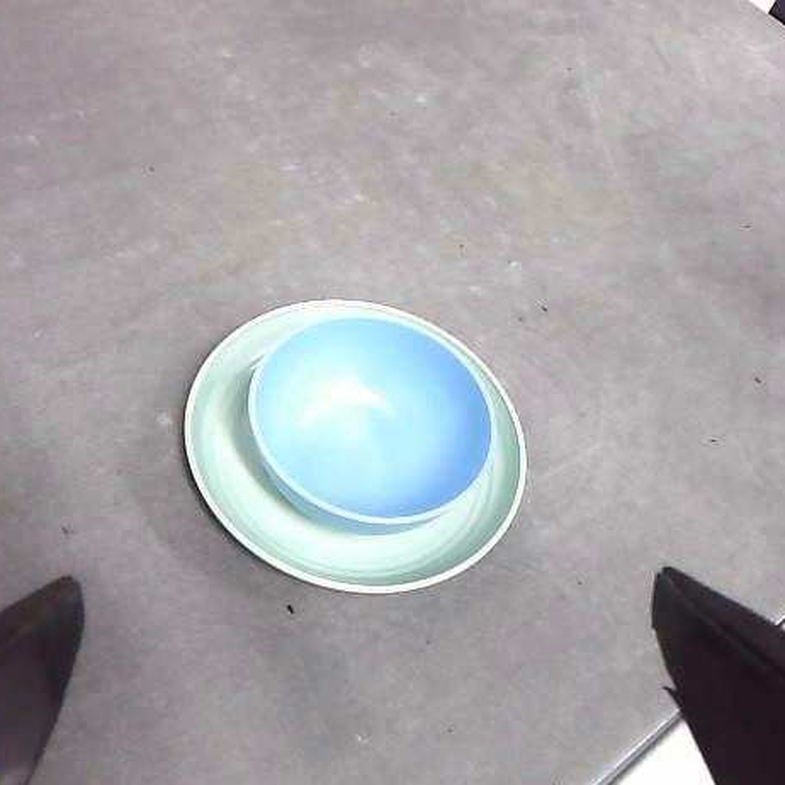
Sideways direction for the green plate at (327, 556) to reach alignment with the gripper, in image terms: right.
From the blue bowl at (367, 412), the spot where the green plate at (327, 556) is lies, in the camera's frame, 2.2cm left, 7.8cm down and 5.7cm back.
